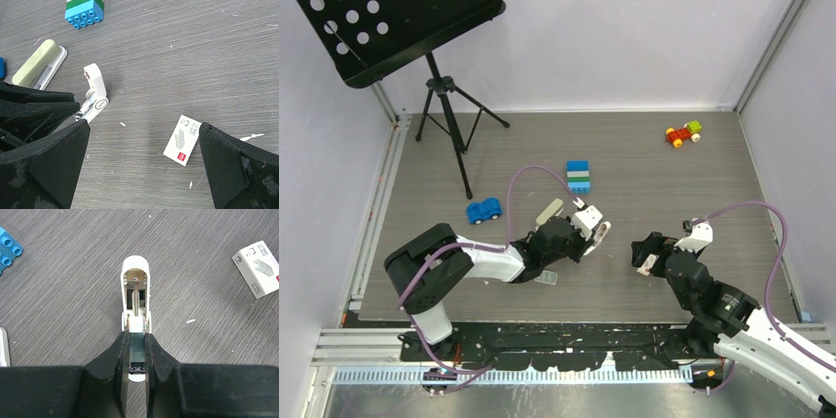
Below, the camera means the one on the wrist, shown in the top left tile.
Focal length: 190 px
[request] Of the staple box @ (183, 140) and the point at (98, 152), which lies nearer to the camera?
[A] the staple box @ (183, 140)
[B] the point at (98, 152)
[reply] A
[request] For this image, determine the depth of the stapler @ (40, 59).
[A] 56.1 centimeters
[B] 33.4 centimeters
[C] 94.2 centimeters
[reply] B
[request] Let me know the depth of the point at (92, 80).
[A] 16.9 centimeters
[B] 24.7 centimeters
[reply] B
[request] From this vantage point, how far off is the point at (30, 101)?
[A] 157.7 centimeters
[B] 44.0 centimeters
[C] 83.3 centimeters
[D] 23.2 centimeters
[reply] D
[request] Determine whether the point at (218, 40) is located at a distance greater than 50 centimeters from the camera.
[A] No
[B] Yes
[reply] A
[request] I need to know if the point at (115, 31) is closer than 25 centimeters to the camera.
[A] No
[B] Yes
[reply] A
